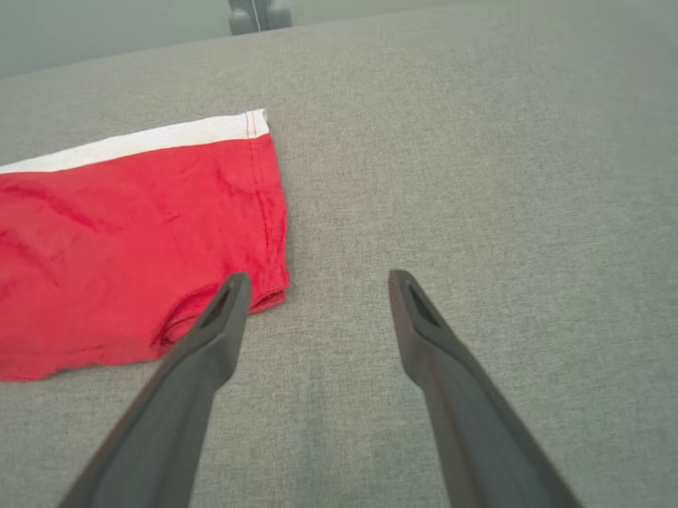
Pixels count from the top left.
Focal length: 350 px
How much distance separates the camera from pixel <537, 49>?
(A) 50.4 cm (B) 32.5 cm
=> (B) 32.5 cm
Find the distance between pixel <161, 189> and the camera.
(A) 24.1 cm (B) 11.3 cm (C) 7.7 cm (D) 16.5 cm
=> (A) 24.1 cm
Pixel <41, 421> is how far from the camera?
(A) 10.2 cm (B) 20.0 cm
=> (B) 20.0 cm
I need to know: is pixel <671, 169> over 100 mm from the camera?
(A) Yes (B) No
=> (A) Yes
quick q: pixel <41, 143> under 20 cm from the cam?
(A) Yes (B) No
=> (B) No
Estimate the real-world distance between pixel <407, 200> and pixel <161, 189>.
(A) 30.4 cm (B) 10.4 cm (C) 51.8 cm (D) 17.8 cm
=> (D) 17.8 cm
